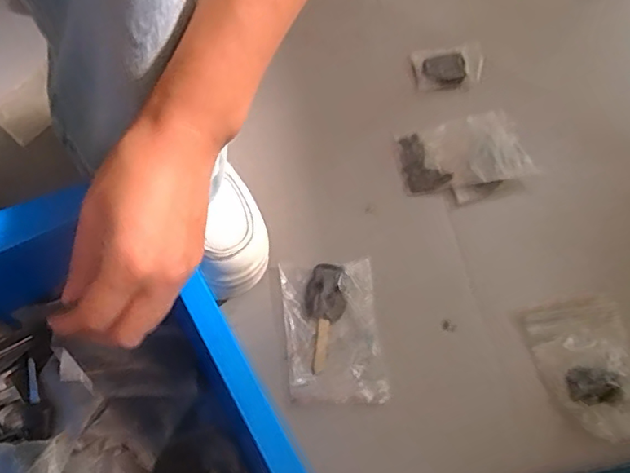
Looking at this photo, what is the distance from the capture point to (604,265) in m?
0.569

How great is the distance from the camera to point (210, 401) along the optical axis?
374 mm

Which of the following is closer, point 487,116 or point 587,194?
point 487,116

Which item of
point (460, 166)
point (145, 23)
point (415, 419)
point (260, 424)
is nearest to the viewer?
point (145, 23)

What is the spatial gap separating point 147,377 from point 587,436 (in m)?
0.335

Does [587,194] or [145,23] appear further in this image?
[587,194]

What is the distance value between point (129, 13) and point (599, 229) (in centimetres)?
51.7

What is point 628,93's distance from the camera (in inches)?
26.17

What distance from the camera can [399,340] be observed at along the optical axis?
17.91 inches

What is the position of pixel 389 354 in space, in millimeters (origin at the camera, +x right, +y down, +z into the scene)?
(56, 97, 446)

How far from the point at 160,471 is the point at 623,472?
0.337 metres

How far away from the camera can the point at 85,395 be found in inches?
13.00

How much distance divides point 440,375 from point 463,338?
39 millimetres

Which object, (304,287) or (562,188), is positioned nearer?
(304,287)

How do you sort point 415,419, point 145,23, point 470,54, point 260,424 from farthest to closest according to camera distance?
point 470,54 → point 415,419 → point 260,424 → point 145,23

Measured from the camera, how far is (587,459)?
43.1 cm

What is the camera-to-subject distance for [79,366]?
32.4cm

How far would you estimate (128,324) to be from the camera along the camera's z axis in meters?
0.248

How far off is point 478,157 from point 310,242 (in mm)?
170

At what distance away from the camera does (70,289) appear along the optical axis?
0.258 m

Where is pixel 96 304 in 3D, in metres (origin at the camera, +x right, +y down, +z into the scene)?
(-0.105, 0.032, 0.234)

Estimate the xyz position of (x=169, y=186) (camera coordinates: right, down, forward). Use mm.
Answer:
(-71, -25, 248)

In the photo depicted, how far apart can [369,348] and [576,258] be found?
0.239 meters
